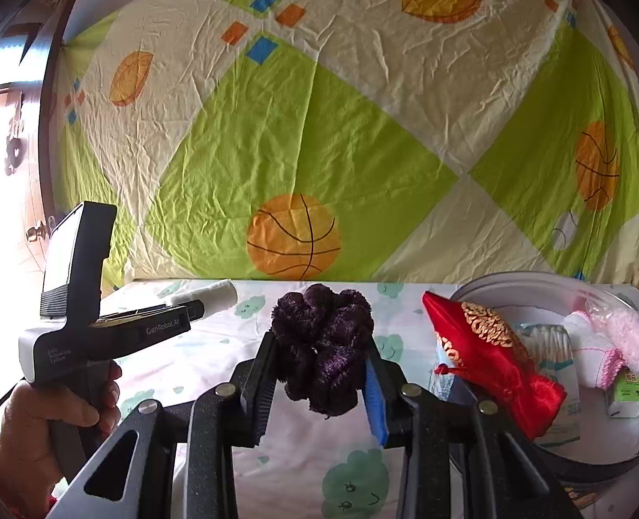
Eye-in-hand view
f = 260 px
Question: how far away is the spot at (x=115, y=123) from the spot at (x=277, y=197)
In centimetres, please. Don't use digits.
Answer: Forty-one centimetres

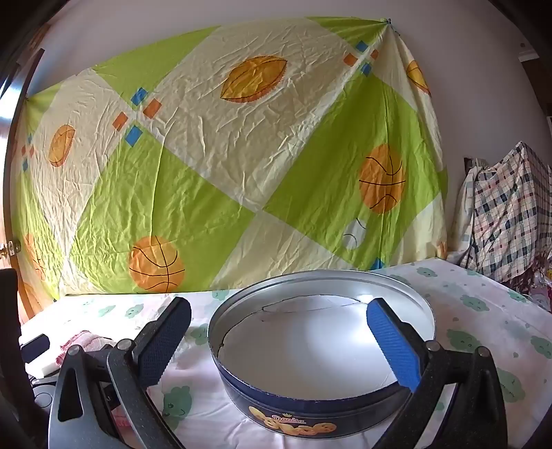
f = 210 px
Question: how far away is the spot at (x=184, y=133) from the spot at (x=234, y=398)
In centimetres, please. Don't use digits.
Answer: Forty-four centimetres

